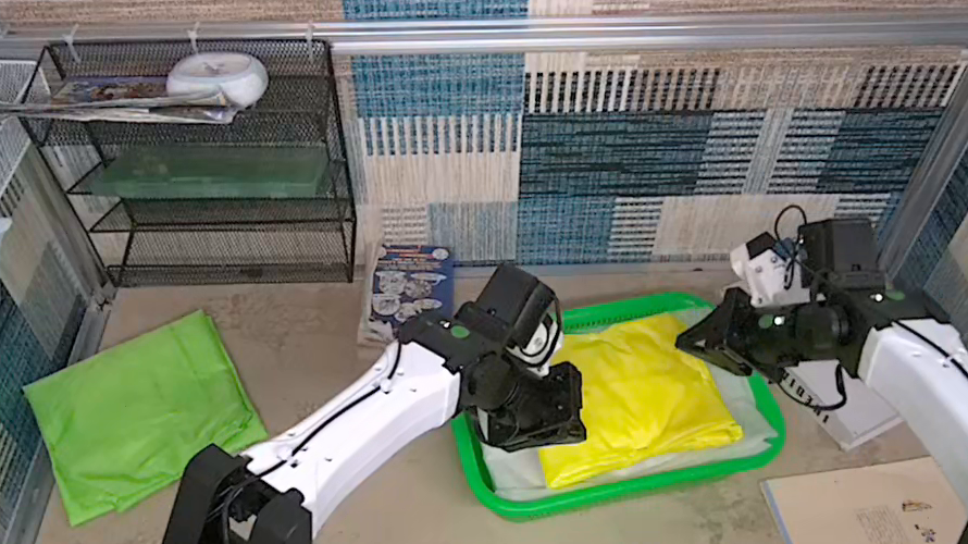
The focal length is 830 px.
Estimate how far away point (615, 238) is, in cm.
123.8
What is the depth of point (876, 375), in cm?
64.1
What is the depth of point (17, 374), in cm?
106.3
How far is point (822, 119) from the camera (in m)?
1.09
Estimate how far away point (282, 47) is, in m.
0.94
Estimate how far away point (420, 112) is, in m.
1.07
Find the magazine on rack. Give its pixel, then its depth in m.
(98, 98), 0.939 m
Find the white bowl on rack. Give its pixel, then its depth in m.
(238, 78), 0.901 m
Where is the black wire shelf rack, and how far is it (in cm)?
(210, 161), 108.4 cm
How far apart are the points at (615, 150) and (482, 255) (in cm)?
25.2
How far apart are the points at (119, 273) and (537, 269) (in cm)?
59.9
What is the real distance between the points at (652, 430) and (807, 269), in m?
0.26
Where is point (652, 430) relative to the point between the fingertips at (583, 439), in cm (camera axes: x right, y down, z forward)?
8.5, -0.4, 5.2
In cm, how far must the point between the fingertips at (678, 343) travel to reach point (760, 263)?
12.1
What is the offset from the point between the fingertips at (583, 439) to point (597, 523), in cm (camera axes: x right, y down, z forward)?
3.0, 10.9, 9.0
